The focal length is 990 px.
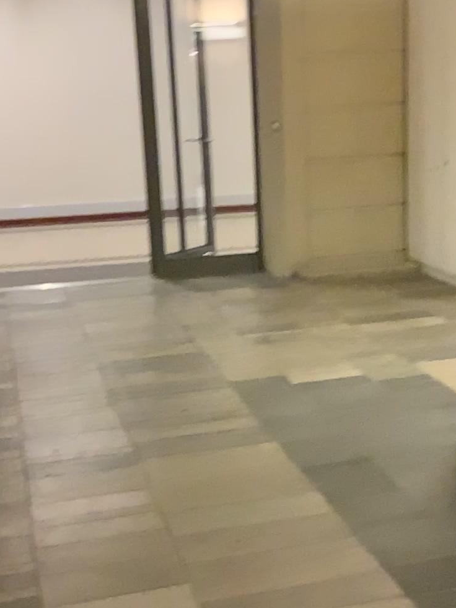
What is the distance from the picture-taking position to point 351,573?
306 centimetres

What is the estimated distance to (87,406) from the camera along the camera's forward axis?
4708 millimetres

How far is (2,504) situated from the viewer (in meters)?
3.69

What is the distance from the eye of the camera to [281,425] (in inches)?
172

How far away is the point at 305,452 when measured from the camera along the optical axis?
4.05 metres

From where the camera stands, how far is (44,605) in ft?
9.71

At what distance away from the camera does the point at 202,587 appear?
3022mm
